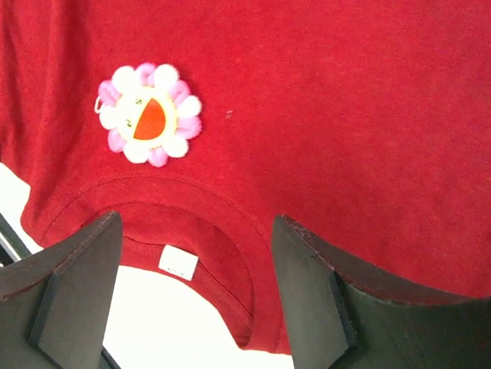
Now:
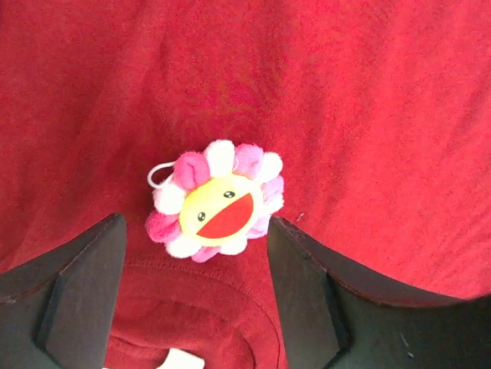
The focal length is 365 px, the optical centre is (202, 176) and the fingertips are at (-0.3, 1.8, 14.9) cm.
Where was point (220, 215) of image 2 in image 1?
[142, 119]
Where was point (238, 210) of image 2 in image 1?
[153, 113]
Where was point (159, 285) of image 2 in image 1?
[138, 191]
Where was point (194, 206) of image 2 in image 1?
[121, 117]
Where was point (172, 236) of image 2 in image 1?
[121, 145]
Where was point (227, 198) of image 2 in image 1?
[138, 104]
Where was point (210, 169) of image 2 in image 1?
[116, 88]
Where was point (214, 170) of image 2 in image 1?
[119, 88]
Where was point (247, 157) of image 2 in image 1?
[141, 72]
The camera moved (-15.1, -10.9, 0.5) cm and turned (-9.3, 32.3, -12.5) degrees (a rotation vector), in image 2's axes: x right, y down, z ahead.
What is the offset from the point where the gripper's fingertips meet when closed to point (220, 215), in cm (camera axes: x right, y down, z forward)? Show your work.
In image 1: (142, 119)
Lens distortion: small
Corrected for the turn = (142, 119) rotated by (9.3, -32.3, 12.5) degrees = (-102, -18)
Disparity in x = -102 - 220 = -322 px
Pixels from centre = -102 - 202 = -304 px
Depth = (focal length × move right - pixels from centre × move ahead) / disparity = (365 × (-15.1) - (-304) × 0.5) / (-322) = (-5511.5 - (-152)) / (-322) = -5359.5 / (-322) = 16.6 cm
Right of the camera = (x - centre x) × depth / focal length = (220 - 202) × 16.6 / 365 = 0.8 cm
Down from the camera = (y - centre y) × depth / focal length = (215 - 176) × 16.6 / 365 = 1.8 cm
From the fingertips = (right, down, depth) - fingertips = (0.8, 1.8, 16.6) - (-0.3, 1.8, 14.9) = (1.1, 0.0, 1.7) cm
Would closing now pinch that exact spot? maybe
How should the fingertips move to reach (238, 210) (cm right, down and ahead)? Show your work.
In image 1: (153, 113)
Lens distortion: small
Corrected for the turn = (153, 113) rotated by (9.3, -32.3, 12.5) degrees = (-81, -20)
Disparity in x = -81 - 238 = -319 px
Pixels from centre = -81 - 202 = -283 px
Depth = (focal length × move right - pixels from centre × move ahead) / disparity = (365 × (-15.1) - (-283) × 0.5) / (-319) = (-5511.5 - (-141.5)) / (-319) = -5370 / (-319) = 16.8 cm
Right of the camera = (x - centre x) × depth / focal length = (238 - 202) × 16.8 / 365 = 1.7 cm
Down from the camera = (y - centre y) × depth / focal length = (210 - 176) × 16.8 / 365 = 1.6 cm
From the fingertips = (right, down, depth) - fingertips = (1.7, 1.6, 16.8) - (-0.3, 1.8, 14.9) = (2.0, -0.2, 1.9) cm
Would closing now pinch that exact spot? maybe
